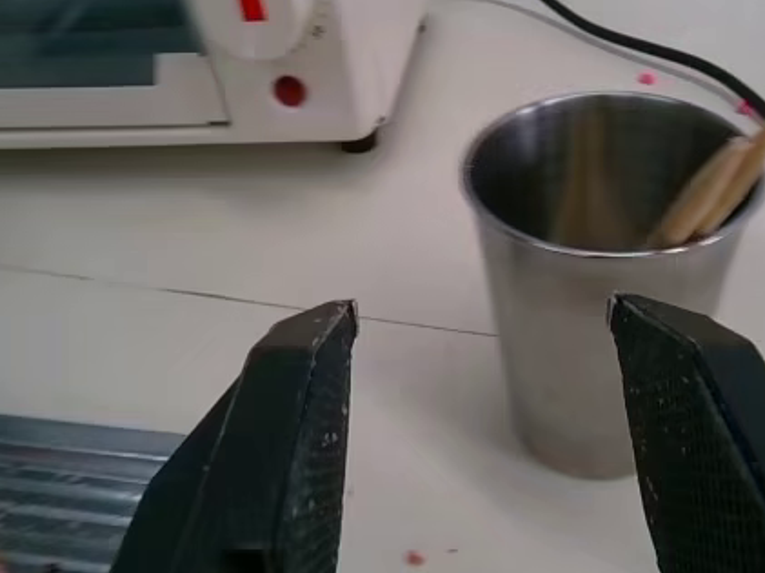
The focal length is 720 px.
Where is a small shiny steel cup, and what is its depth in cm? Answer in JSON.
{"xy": [553, 288], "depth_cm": 15.3}
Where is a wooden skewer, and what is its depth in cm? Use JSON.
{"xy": [705, 186], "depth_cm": 15.5}
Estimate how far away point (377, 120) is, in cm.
29.3
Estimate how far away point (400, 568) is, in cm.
18.3
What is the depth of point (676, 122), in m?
0.175
